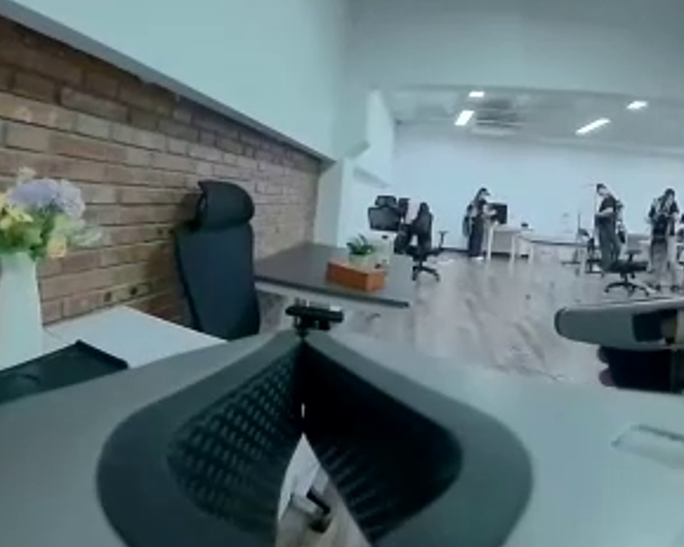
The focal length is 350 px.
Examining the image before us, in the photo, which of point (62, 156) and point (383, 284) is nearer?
point (62, 156)

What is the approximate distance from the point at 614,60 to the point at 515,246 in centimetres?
378.5

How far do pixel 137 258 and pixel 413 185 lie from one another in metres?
5.136

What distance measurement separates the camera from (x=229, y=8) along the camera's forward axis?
3.074ft

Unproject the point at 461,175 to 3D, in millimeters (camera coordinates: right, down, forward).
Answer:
(1940, -1483, 5481)

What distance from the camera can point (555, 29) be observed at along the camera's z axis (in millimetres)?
2238

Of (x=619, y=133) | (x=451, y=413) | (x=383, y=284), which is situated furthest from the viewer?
(x=619, y=133)

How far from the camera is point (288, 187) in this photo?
2.223m

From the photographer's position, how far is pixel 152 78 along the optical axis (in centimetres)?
78.1

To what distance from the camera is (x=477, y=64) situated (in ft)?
8.021

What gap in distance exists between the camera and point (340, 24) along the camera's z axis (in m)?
2.328

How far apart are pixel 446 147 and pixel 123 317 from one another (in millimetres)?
5463

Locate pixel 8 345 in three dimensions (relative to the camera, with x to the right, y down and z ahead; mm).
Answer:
(-608, 184, 529)

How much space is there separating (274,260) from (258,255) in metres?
0.095

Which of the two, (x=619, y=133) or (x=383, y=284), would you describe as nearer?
(x=383, y=284)

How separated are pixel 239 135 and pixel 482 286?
14.022ft

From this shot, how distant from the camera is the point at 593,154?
16.840 ft

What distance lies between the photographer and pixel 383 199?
5.384m

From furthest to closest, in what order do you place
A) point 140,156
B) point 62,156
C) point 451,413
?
point 140,156
point 62,156
point 451,413

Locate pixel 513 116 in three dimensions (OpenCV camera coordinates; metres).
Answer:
(2.739, -2.268, 4.947)

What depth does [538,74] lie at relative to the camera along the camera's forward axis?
7.771 feet

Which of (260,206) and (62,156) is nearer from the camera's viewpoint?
(62,156)

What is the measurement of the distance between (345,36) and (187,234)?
246.8 cm
